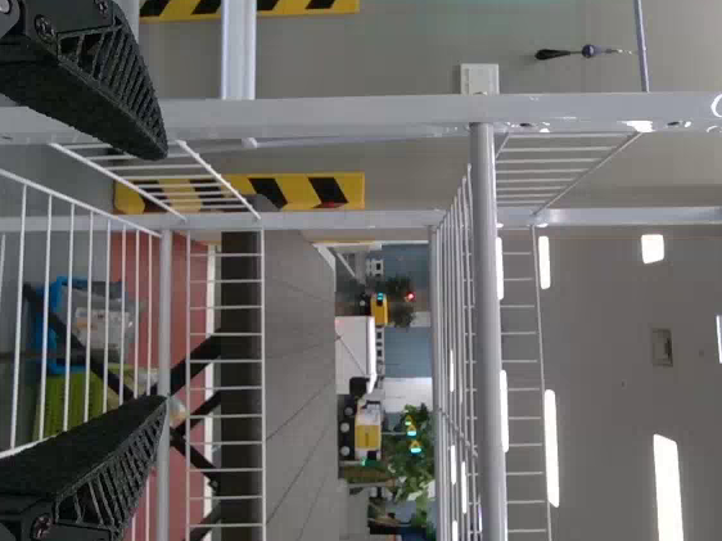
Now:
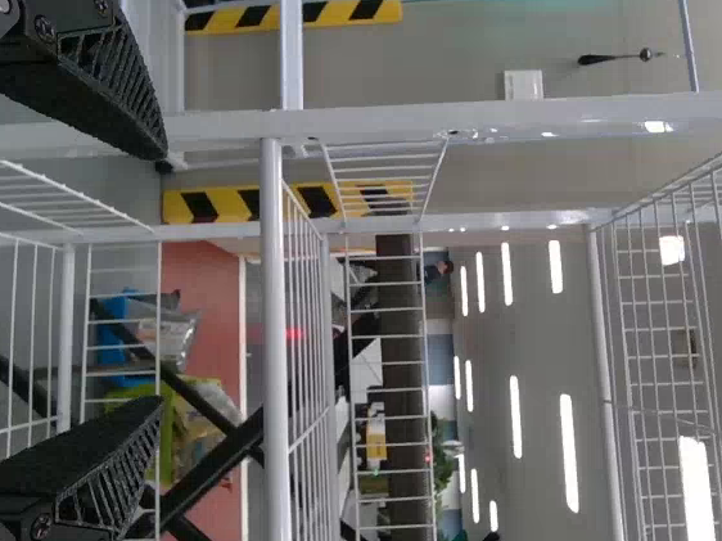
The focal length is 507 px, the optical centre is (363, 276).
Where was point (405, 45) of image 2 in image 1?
[365, 36]
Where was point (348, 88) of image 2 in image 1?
[308, 78]
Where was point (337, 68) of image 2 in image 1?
[296, 58]
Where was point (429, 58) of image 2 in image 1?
[390, 49]
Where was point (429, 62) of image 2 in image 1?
[390, 53]
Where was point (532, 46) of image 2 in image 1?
[492, 40]
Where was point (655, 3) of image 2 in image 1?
out of view
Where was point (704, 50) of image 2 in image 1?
[658, 47]
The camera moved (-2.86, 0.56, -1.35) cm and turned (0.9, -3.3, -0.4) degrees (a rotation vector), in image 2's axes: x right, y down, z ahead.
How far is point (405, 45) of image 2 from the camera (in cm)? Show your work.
Match in image 1: (365, 36)
Lens distortion: small
Corrected for the turn = (365, 36) rotated by (-0.9, 3.3, 0.4) degrees = (396, 45)
Parallax in x = 396 - 405 = -9 px, too small to triangulate
Depth ≈ 162.6 cm
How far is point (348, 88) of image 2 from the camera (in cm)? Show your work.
Match in image 1: (308, 78)
Lens distortion: small
Corrected for the turn = (308, 78) rotated by (-0.9, 3.3, 0.4) degrees = (339, 88)
Parallax in x = 339 - 348 = -9 px, too small to triangulate
Depth ≈ 162.0 cm
